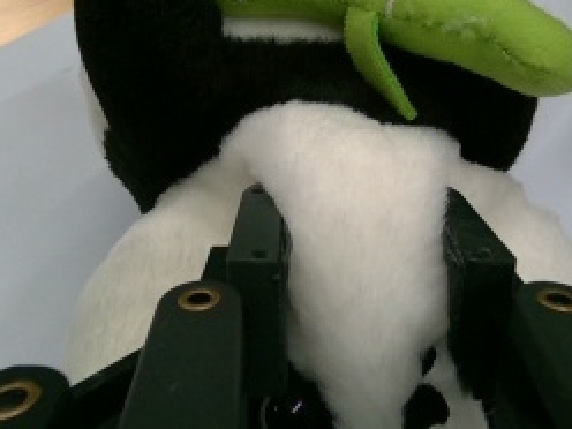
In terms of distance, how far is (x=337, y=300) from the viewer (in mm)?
89

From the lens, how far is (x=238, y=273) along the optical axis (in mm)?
76

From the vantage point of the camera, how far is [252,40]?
0.370 ft

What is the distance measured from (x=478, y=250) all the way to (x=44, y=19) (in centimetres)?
30.5

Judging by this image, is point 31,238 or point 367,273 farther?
point 31,238

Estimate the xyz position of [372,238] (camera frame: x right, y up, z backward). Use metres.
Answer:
(0.016, -0.004, -0.091)

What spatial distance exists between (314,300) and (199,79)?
5.6 centimetres

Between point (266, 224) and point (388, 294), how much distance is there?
0.025 meters

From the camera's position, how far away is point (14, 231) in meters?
0.209

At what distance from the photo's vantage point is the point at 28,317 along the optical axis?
0.193 metres

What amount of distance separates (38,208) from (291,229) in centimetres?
16.1

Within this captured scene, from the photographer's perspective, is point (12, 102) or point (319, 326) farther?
point (12, 102)

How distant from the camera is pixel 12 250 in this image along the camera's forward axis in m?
0.205

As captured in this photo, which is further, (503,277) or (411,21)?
(411,21)

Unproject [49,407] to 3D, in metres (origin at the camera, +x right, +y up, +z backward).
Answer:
(-0.026, -0.021, -0.056)

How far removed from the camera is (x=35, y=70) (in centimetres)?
25.3

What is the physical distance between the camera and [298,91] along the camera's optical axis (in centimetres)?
11.2
